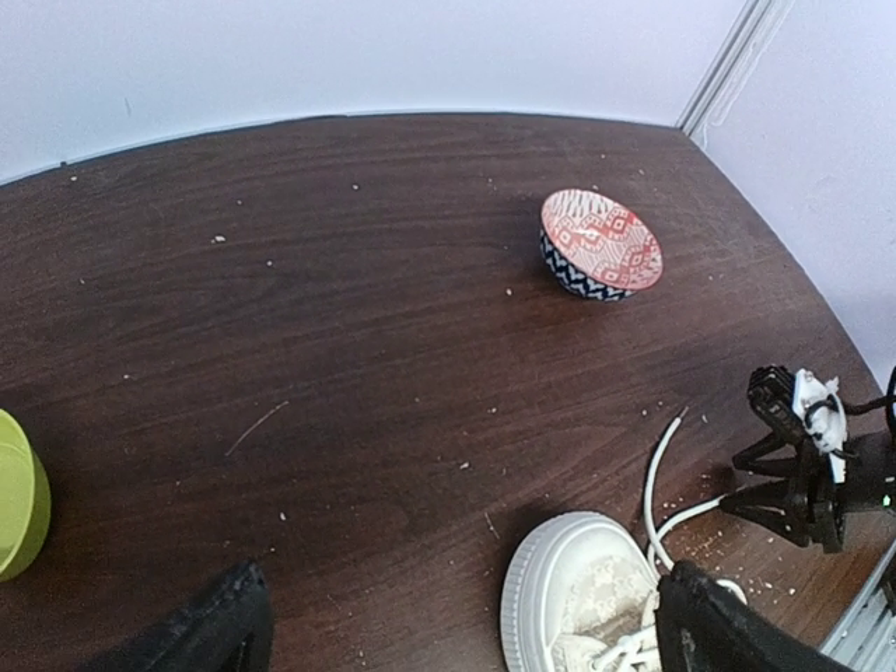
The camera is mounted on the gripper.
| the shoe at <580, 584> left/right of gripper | right |
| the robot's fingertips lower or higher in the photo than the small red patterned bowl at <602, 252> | lower |
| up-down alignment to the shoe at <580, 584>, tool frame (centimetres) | 12.5 down |
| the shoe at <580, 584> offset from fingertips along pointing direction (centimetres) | 9.5 |
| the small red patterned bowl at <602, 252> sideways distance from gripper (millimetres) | 132 to the right |
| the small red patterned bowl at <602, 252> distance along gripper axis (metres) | 0.373 |
